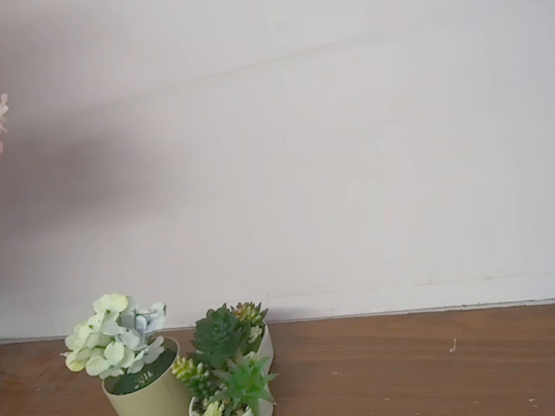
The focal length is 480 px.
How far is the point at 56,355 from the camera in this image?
0.750 m

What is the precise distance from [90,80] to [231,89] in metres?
0.175

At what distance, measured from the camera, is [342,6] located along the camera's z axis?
458 millimetres

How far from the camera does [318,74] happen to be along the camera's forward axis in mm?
493

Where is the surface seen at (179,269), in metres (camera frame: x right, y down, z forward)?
(-0.129, 0.079, 0.663)

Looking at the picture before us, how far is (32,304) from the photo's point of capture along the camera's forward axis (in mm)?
794

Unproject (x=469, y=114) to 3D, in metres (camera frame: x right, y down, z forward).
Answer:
(0.192, -0.086, 0.462)

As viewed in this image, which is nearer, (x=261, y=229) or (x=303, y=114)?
(x=303, y=114)

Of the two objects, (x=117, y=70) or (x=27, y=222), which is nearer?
(x=117, y=70)

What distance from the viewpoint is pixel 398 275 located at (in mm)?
559

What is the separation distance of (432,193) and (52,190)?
500 millimetres

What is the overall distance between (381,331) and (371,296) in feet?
0.171

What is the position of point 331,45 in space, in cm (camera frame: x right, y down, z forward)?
(5.7, -15.0, 47.7)

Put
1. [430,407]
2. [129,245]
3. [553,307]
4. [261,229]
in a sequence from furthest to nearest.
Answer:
[129,245]
[261,229]
[553,307]
[430,407]

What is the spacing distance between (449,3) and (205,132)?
0.944 ft

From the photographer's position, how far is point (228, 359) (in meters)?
0.482

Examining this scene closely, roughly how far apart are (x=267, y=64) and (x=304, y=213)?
164 mm

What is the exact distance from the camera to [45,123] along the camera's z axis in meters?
0.627

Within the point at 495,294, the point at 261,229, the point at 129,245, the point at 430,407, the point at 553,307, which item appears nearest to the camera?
the point at 430,407

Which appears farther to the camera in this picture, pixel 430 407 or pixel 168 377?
pixel 168 377

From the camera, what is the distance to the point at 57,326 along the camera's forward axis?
0.800m

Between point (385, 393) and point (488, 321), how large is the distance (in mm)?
136

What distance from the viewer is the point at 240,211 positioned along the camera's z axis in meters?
0.594
